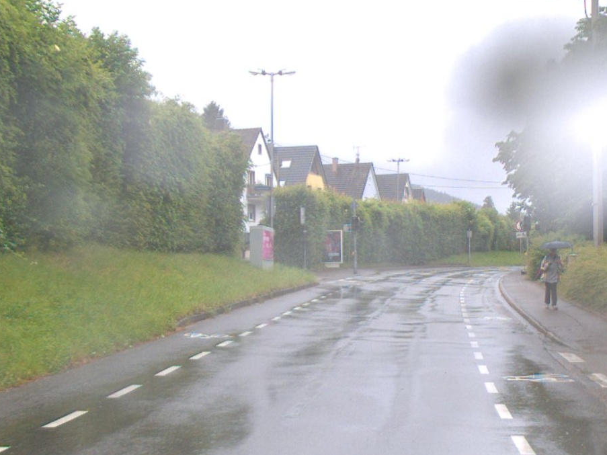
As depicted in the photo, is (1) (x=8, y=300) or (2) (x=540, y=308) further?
(2) (x=540, y=308)

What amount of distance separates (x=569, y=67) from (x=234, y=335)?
36.4 metres

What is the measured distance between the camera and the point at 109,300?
69.1 ft

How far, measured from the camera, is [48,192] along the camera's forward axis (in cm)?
2299

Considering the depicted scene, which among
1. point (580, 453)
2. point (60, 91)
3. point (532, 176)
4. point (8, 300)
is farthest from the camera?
point (532, 176)

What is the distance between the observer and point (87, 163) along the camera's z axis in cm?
2412

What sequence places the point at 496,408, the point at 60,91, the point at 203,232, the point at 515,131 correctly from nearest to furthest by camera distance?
the point at 496,408 → the point at 60,91 → the point at 203,232 → the point at 515,131

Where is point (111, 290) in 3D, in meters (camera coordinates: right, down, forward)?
(-3.88, 1.23, 22.46)

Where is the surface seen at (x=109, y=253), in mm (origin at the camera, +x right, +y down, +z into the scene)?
(-4793, 629, 27480)

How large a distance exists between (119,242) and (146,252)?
6.52 ft

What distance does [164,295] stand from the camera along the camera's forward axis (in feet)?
77.2

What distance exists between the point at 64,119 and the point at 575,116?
2965 cm

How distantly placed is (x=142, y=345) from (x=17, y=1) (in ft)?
27.2

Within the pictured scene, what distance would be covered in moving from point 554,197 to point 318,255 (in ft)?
44.9

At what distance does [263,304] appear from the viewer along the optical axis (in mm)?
29642

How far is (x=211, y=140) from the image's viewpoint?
40.1m

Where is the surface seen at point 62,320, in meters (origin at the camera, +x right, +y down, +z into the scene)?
(-3.69, 1.38, 17.01)

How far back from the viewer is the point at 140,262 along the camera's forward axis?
93.3ft

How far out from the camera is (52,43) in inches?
888

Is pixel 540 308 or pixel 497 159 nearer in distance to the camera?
pixel 540 308

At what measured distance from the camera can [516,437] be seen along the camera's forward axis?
30.4 ft

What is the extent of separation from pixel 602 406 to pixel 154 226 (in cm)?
2238

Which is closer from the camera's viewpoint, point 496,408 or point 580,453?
point 580,453
